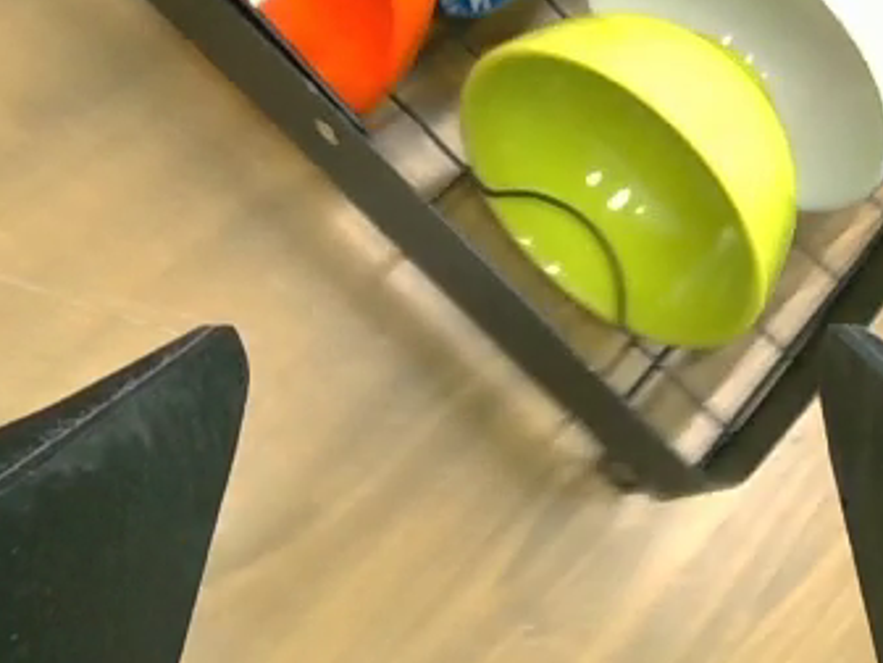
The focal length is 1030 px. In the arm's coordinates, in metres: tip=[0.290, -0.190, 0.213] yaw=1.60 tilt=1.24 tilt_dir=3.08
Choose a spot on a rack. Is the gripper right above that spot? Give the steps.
Rack: at (492, 285)
Spot straight below the gripper: (394, 484)
Offset right in the image ≈ 0.018 m
Offset up in the image ≈ 0.049 m
Image right, in the arm's axes = (cos(yaw), sin(yaw)) = (cos(1.60), sin(1.60)) = (-0.029, 1.000)
Image up, in the arm's axes = (-sin(yaw), cos(yaw)) = (-1.000, -0.029)
Move = offset right · image right + offset up · image up = 0.018 · (-0.029, 1.000) + 0.049 · (-1.000, -0.029) = (-0.050, 0.017) m
Goal = tip + move = (0.290, -0.190) + (-0.050, 0.017) = (0.240, -0.173) m
Distance to move = √((-0.050)² + 0.017²) = 0.053 m
Lined up (within 0.02 m)? 0.053 ≥ 0.02, so no
